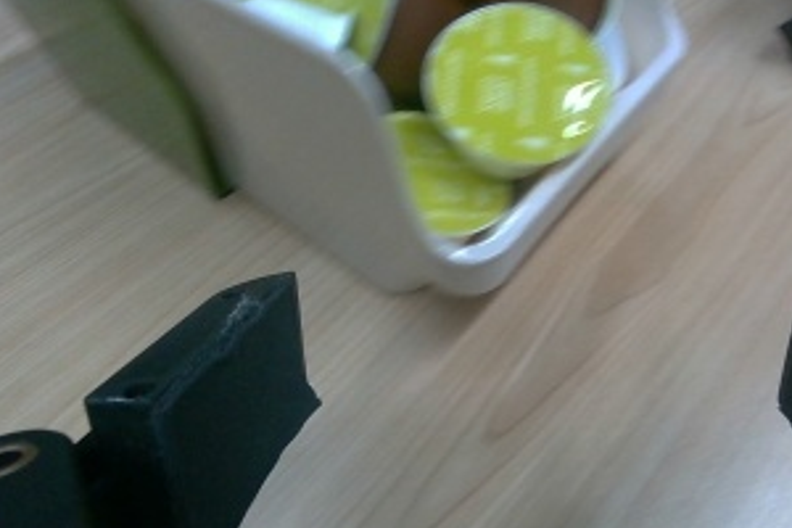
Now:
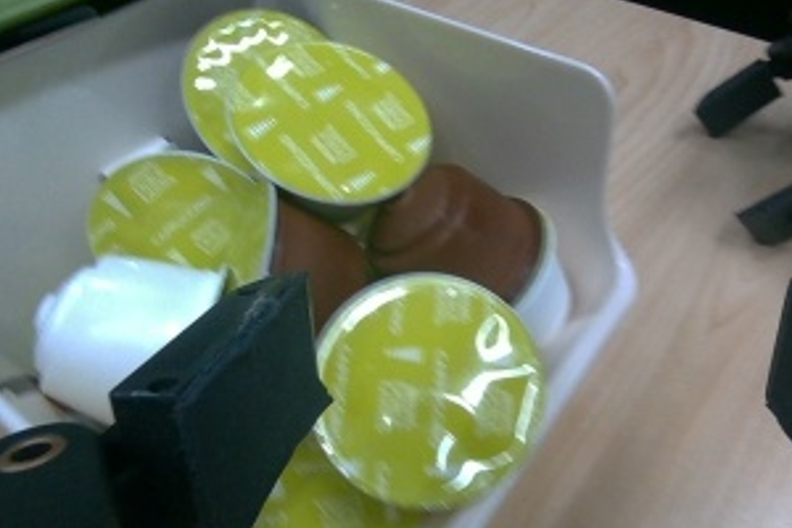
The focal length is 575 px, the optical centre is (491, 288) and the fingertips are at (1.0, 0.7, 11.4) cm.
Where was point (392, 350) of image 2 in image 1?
[494, 53]
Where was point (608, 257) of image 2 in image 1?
[659, 25]
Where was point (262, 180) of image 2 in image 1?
out of view
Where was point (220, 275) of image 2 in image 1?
[349, 17]
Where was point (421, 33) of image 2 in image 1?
out of view
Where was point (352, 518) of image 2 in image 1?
[458, 195]
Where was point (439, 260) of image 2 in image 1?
[525, 0]
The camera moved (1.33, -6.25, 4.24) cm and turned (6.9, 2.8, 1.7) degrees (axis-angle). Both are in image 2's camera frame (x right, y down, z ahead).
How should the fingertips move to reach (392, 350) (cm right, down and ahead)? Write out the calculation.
Match in image 1: (494, 53)
Lens distortion: small
Corrected for the turn = (494, 53) rotated by (-6.9, -2.8, -1.7) degrees = (461, 131)
Shift in y = 131 - 350 = -219 px
Pixels from centre = 131 - 288 = -157 px
Depth = (focal length * move down - pixels from centre * move ahead) / shift = (575 * (-6.25) - (-157) * 4.24) / (-219) = (-3593.75 - (-665.68)) / (-219) = -2928.07 / (-219) = 13.4 cm
Right of the camera = (x - centre x) * depth / focal length = (392 - 491) * 13.4 / 575 = -2.3 cm
Down from the camera = (y - centre y) * depth / focal length = (350 - 288) * 13.4 / 575 = 1.4 cm
From the fingertips = (right, down, depth) - fingertips = (-2.3, 1.4, 13.4) - (1.0, 0.7, 11.4) = (-3.3, 0.7, 2.0) cm
Between the fingers? no
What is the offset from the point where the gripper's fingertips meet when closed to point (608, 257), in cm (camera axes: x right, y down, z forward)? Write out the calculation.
Match in image 1: (659, 25)
Lens distortion: small
Corrected for the turn = (659, 25) rotated by (-6.9, -2.8, -1.7) degrees = (616, 103)
Shift in y = 103 - 257 = -154 px
Pixels from centre = 103 - 288 = -185 px
Depth = (focal length * move down - pixels from centre * move ahead) / shift = (575 * (-6.25) - (-185) * 4.24) / (-154) = (-3593.75 - (-784.4)) / (-154) = -2809.35 / (-154) = 18.2 cm
Right of the camera = (x - centre x) * depth / focal length = (608 - 491) * 18.2 / 575 = 3.7 cm
Down from the camera = (y - centre y) * depth / focal length = (257 - 288) * 18.2 / 575 = -1.0 cm
From the fingertips = (right, down, depth) - fingertips = (3.7, -1.0, 18.2) - (1.0, 0.7, 11.4) = (2.7, -1.7, 6.8) cm
Between the fingers? no
